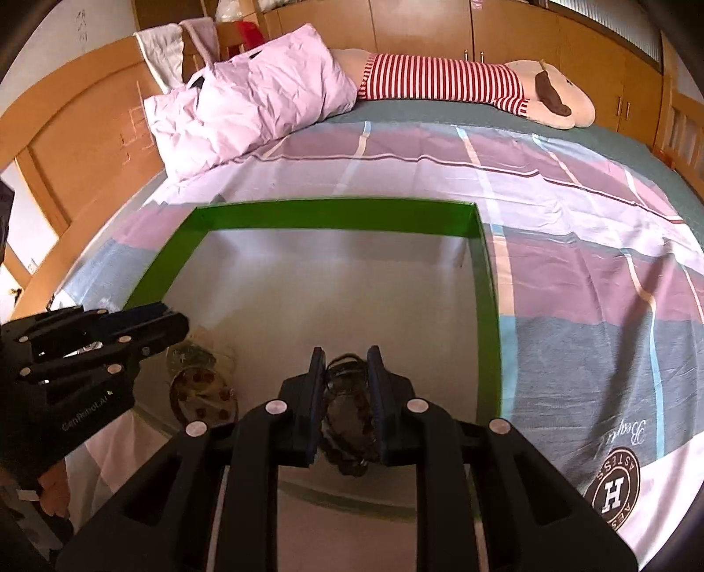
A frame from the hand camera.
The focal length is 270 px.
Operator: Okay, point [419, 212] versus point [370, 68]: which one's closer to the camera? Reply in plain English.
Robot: Point [419, 212] is in front.
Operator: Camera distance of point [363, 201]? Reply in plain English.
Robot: It's about 0.208 m away.
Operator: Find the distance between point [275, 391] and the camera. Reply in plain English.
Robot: Approximately 0.189 m.
